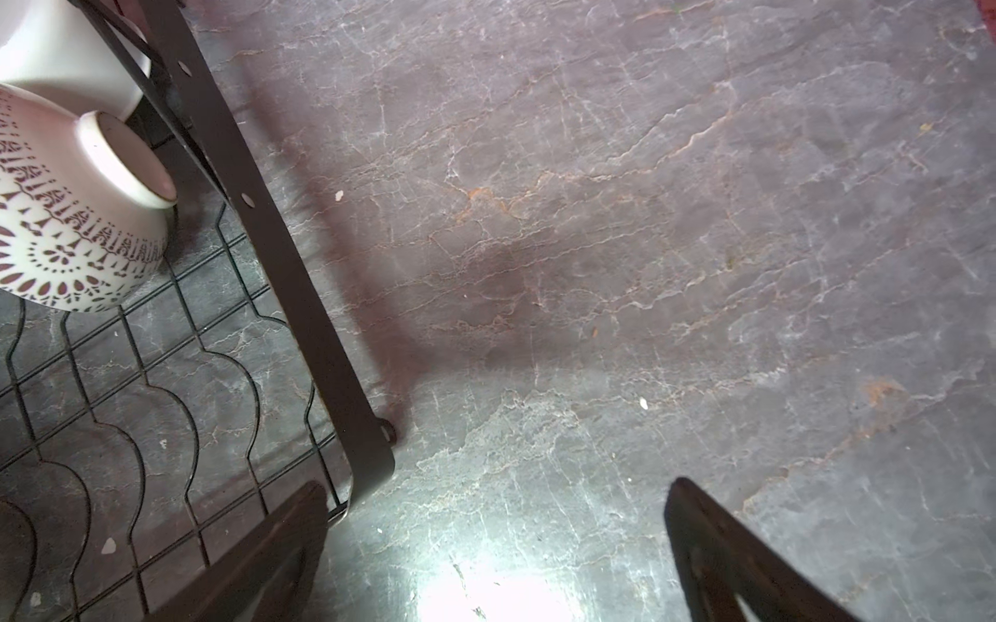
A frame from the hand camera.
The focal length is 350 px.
jaw tip to the dish rack @ column 171, row 424 distance (centimeters):
23.5
